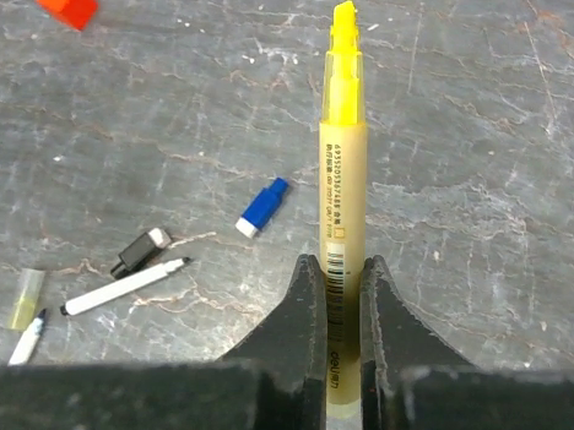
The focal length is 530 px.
> Where along the depth axis is point (189, 39), counting from the camera?
It's about 39.1cm away.
> What's the depth of point (42, 76) in this frame?
Its depth is about 41.2cm.
> how far away is point (183, 304) from the camera in this shot
It's roughly 34.1cm from the lens.
> I'm trying to tell which is farther from the camera, point (250, 413) or point (258, 98).
Point (258, 98), it's more distant.
> Find the difference in distance from the camera, point (133, 321) versus point (352, 64).
Something like 23.7cm.
